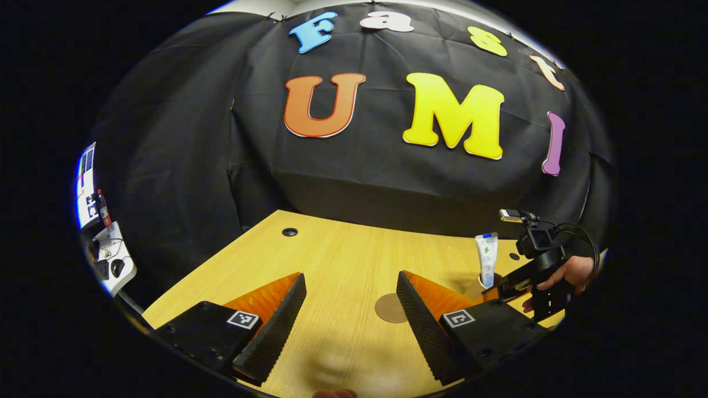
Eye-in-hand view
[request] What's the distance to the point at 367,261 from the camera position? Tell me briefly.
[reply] About 45.1cm from the camera.
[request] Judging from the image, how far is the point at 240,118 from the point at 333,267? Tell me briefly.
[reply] ~69.5cm
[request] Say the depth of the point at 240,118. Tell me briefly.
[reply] Maybe 55.0cm.
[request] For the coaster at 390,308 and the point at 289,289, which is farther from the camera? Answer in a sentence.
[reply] The coaster at 390,308, it's more distant.
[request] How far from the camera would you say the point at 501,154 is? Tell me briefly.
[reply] Maybe 44.7cm.
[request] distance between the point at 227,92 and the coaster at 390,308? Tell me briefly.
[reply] Estimated: 96.8cm.
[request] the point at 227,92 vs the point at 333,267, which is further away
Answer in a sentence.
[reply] The point at 227,92 is more distant.
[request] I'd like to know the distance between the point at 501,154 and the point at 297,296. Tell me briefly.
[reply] Straight line: 68.5cm.
